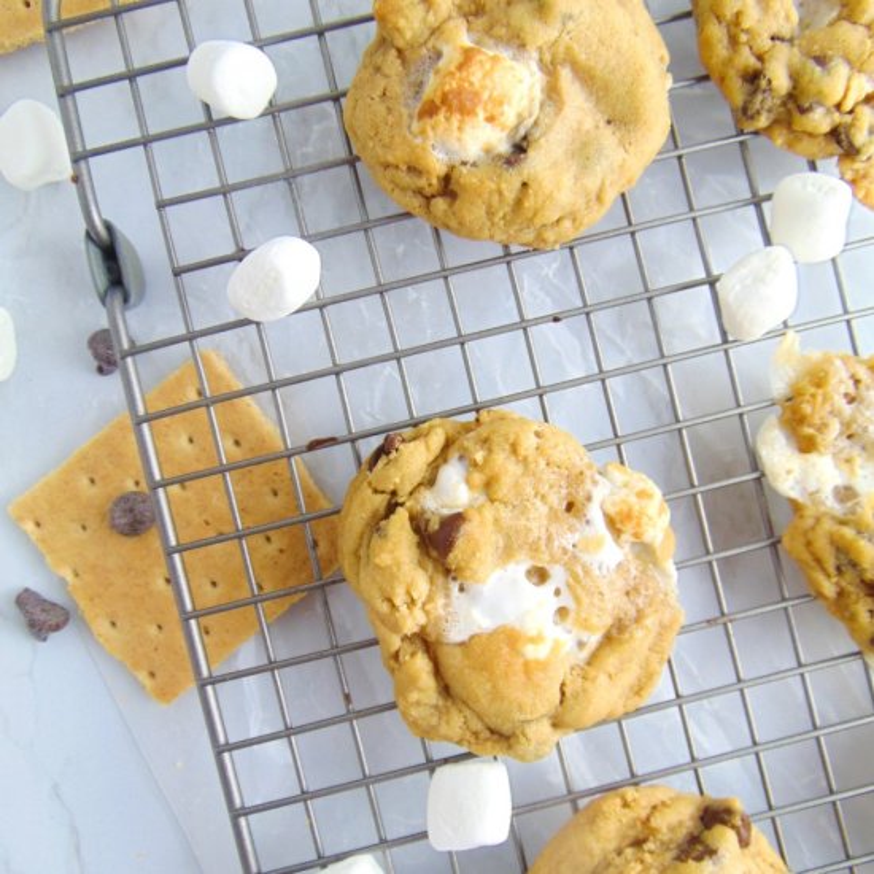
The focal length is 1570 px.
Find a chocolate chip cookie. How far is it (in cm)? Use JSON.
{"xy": [509, 582], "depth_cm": 31.7}
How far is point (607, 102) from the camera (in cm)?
32.2
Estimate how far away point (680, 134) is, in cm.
36.8
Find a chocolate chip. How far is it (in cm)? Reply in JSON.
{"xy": [42, 614], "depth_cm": 37.3}
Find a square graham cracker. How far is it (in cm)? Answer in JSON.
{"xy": [197, 514], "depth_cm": 37.3}
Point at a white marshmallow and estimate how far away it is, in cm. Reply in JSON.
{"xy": [275, 278], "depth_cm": 33.2}
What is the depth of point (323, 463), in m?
0.371
